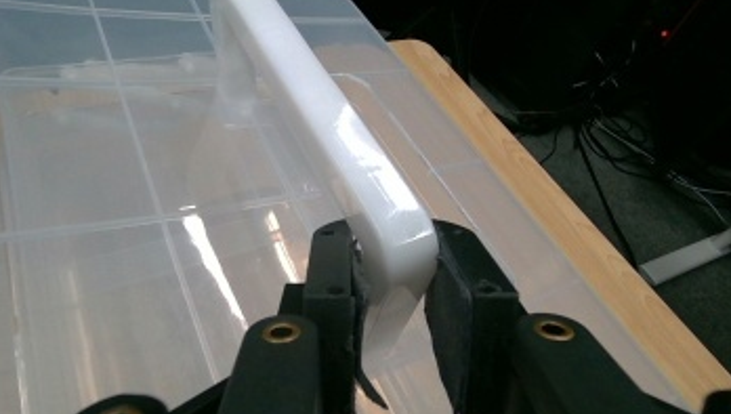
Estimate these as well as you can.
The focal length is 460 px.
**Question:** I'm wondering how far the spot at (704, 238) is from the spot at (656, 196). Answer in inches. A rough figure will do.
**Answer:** 8 inches

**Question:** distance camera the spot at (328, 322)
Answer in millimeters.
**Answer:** 75 millimeters

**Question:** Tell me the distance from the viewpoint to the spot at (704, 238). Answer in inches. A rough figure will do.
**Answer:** 60 inches

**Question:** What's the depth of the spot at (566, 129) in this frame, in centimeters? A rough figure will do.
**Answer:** 174 centimeters

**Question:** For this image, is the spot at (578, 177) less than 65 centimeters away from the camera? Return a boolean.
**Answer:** false

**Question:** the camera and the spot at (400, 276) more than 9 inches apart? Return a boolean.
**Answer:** false

